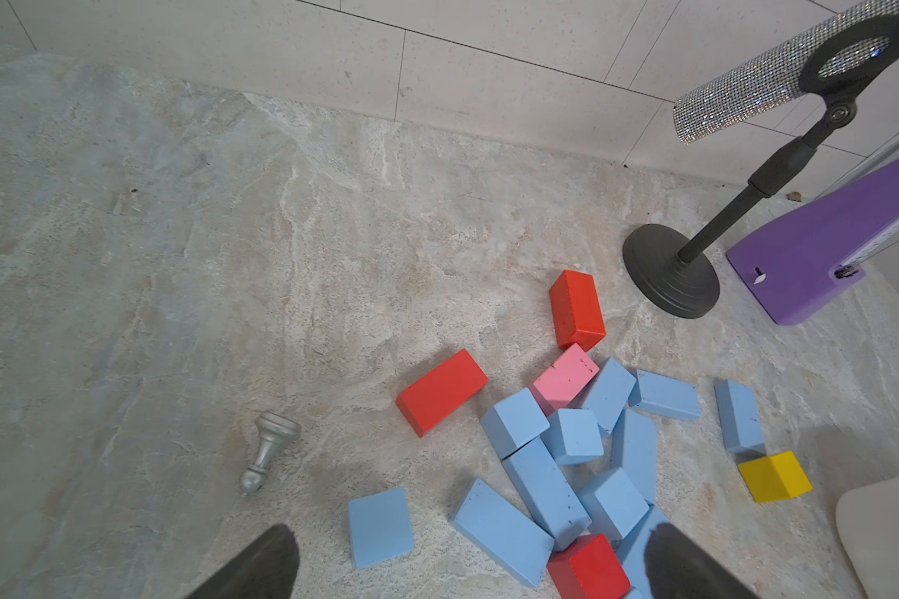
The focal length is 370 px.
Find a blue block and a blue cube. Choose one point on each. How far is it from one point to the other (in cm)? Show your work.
Blue block: at (493, 524), depth ≈ 21.4 cm
Blue cube: at (380, 520), depth ≈ 18.2 cm
Offset in the image plane ≈ 6.1 cm
Depth offset = 21.4 - 18.2 = 3.2 cm
Distance = sqrt(offset in the image plane^2 + depth offset^2) = sqrt(6.1^2 + 3.2^2) = 6.9 cm
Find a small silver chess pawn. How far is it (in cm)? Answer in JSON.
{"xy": [278, 431], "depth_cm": 19.5}
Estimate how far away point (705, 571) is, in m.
0.072
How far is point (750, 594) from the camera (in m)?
0.067
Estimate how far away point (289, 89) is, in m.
0.367
